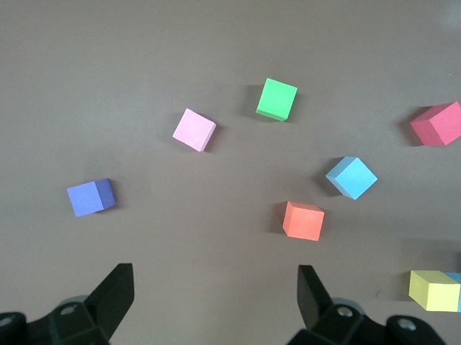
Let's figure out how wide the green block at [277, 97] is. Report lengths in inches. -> 2.4 inches
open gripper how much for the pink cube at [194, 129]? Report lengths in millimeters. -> 63 millimeters
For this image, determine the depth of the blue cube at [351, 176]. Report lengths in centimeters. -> 53.8 centimeters
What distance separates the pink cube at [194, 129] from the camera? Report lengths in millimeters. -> 536 millimeters
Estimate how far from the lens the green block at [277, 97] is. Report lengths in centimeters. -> 52.6 centimeters
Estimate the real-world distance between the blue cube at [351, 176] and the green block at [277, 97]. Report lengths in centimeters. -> 20.8 centimeters
